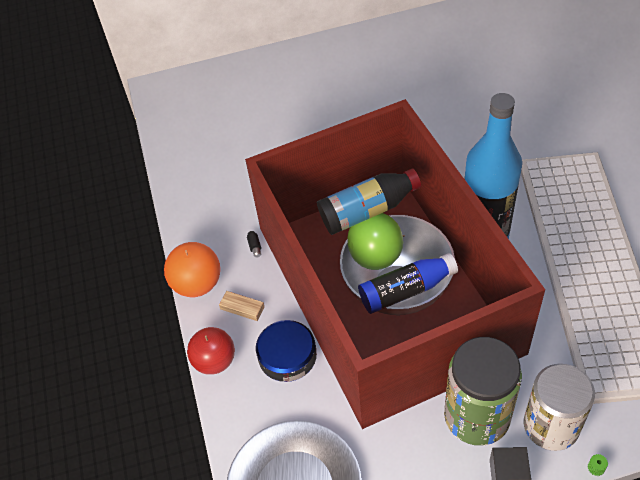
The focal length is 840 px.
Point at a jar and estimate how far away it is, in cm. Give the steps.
Position in the image: (482, 390)
Edges: (447, 385), (516, 396)
Apparent size = sqrt((516 - 447)^2 + (396 - 385)^2) = 70 px
True size: about 8.3 cm
Distance from the camera = focal length * true size / apparent size = 840 * 8.3 / 70 = 99.6 cm
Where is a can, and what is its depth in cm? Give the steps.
Position in the image: (286, 350)
Edges: (286, 320), (286, 381)
Apparent size = 381 - 320 = 61 px
True size: about 8.8 cm
Distance from the camera = focal length * true size / apparent size = 840 * 8.8 / 61 = 121.2 cm
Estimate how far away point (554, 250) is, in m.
1.27
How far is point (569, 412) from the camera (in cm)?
101.9
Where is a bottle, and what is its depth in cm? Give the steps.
Position in the image: (496, 164)
Edges: (467, 158), (521, 168)
Apparent size = sqrt((521 - 467)^2 + (168 - 158)^2) = 55 px
True size: about 7.4 cm
Distance from the camera = focal length * true size / apparent size = 840 * 7.4 / 55 = 113.0 cm
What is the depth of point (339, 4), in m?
1.59
